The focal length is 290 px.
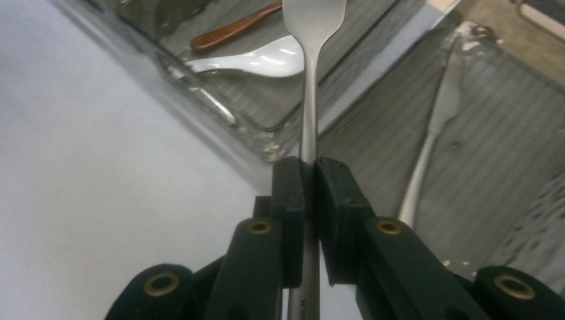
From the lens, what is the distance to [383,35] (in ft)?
0.821

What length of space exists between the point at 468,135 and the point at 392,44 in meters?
0.113

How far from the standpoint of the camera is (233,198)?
0.796 feet

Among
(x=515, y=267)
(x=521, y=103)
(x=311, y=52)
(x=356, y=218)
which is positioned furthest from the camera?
(x=521, y=103)

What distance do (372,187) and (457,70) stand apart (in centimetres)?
15.0

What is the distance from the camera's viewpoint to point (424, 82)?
0.273 metres

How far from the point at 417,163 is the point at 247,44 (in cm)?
19.5

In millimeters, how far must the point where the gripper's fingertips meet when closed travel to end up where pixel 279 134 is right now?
83

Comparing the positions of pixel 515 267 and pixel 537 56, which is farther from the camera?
pixel 537 56

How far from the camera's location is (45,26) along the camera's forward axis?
299 mm

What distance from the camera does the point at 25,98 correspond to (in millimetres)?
273

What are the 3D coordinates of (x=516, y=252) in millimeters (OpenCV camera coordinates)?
(170, 67, 208)

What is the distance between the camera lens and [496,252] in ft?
0.742

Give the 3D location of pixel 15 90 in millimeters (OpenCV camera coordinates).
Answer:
(-255, -67, 275)

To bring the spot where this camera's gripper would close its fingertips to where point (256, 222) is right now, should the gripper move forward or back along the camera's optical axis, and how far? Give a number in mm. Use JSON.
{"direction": "back", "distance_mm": 41}

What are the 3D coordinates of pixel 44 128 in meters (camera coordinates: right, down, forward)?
(-0.217, -0.029, 0.263)

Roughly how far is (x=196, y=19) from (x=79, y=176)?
0.189 m

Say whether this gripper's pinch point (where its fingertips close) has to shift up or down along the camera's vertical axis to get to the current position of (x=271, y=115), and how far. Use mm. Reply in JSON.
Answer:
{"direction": "up", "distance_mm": 47}

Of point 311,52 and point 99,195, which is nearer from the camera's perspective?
point 311,52

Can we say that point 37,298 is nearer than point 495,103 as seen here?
Yes

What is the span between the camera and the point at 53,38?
294mm

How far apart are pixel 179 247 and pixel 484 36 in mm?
352

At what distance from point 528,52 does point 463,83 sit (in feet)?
0.236

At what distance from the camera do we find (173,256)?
22.8 cm

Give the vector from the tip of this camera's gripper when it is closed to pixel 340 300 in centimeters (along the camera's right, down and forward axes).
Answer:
(3.5, 9.9, 10.5)

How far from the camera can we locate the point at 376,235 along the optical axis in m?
0.066

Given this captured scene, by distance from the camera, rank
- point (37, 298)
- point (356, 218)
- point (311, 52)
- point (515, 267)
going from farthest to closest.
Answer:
1. point (37, 298)
2. point (515, 267)
3. point (311, 52)
4. point (356, 218)
